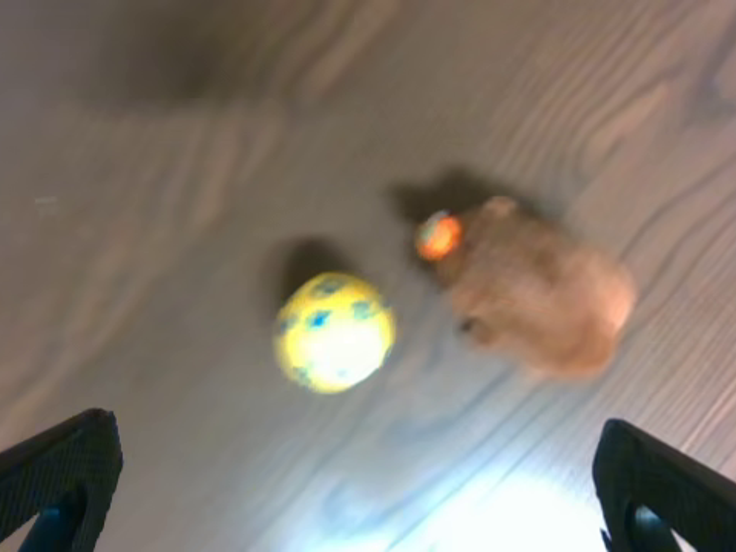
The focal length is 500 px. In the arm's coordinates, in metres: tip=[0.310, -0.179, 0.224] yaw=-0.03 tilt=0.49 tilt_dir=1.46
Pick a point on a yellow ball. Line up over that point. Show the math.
Yellow ball: pixel (335, 322)
Spot straight below the gripper: (336, 357)
Error right in the picture ≈ -0.001 m
Error up in the picture ≈ 0.019 m
Picture right, in the arm's axes = (cos(yaw), sin(yaw)) = (cos(-0.03), sin(-0.03)) = (1.000, -0.030)
Picture up, in the arm's axes = (-sin(yaw), cos(yaw)) = (0.030, 1.000)
Move = error right * picture right + error up * picture up = -0.001 * (1.000, -0.030) + 0.019 * (0.030, 1.000) = (0.000, 0.019) m
Target = tip + move = (0.310, -0.179) + (0.000, 0.019) = (0.310, -0.160) m
Distance to move = sqrt(0.000^2 + 0.019^2) = 0.019 m
Lined up to begin with (within 0.02 m)? 0.019 < 0.02, so yes
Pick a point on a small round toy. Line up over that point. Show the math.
Small round toy: pixel (440, 232)
Spot straight below the gripper: (336, 357)
Error right in the picture ≈ 0.061 m
Error up in the picture ≈ 0.072 m
Picture right, in the arm's axes = (cos(yaw), sin(yaw)) = (cos(-0.03), sin(-0.03)) = (1.000, -0.030)
Picture up, in the arm's axes = (-sin(yaw), cos(yaw)) = (0.030, 1.000)
Move = error right * picture right + error up * picture up = 0.061 * (1.000, -0.030) + 0.072 * (0.030, 1.000) = (0.063, 0.070) m
Target = tip + move = (0.310, -0.179) + (0.063, 0.070) = (0.373, -0.109) m
Distance to move = sqrt(0.063^2 + 0.070^2) = 0.094 m
Lined up to begin with (within 0.02 m)? 0.094 >= 0.02, so no
